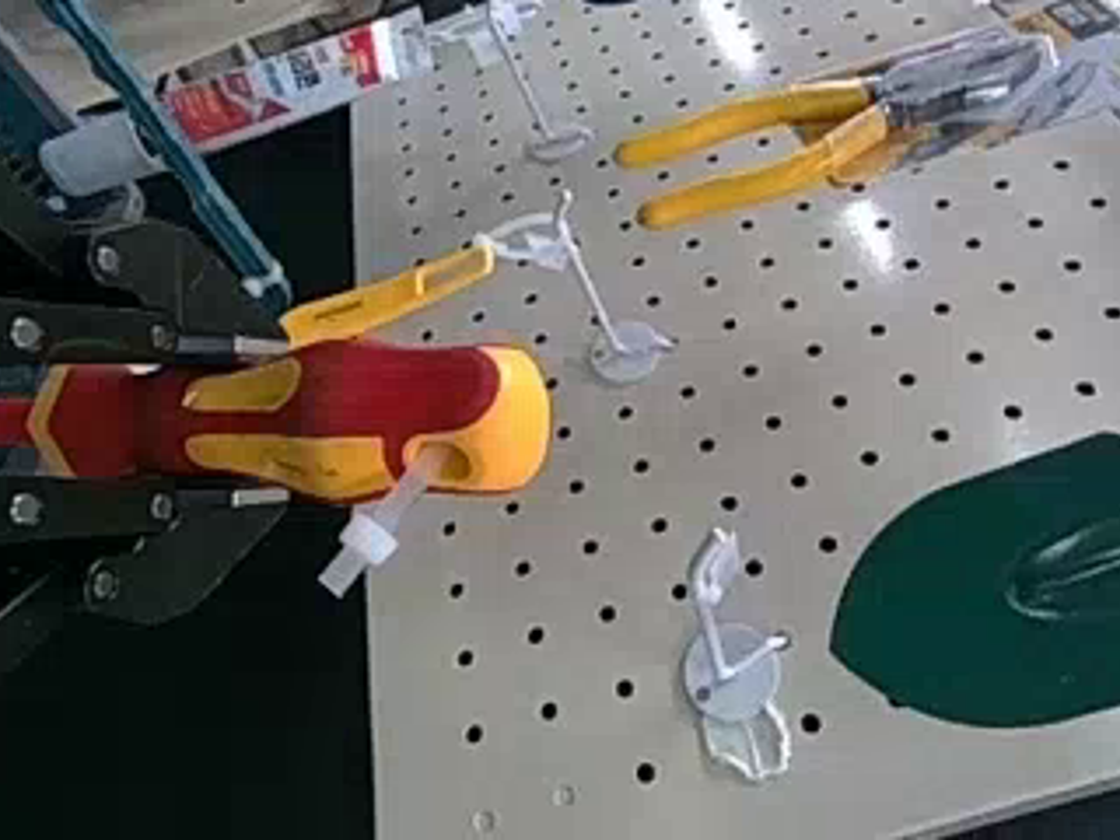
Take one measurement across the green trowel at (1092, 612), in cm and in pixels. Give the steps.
Actual size ≈ 6.2 cm
Endpoints: (1046, 453), (1119, 706)
Size in the image = √((1119 − 1046)² + (706 − 453)²) = 263 px
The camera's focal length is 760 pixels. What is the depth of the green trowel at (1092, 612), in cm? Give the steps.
Depth = focal length × actual size ÷ size in the image = 760 × 6.2 ÷ 263 = 17.9 cm
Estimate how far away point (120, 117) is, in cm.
39.2
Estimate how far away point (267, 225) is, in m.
0.526
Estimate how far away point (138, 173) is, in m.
0.402
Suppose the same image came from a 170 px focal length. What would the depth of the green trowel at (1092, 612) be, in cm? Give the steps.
Depth = focal length × actual size ÷ size in the image = 170 × 6.2 ÷ 263 = 4.0 cm
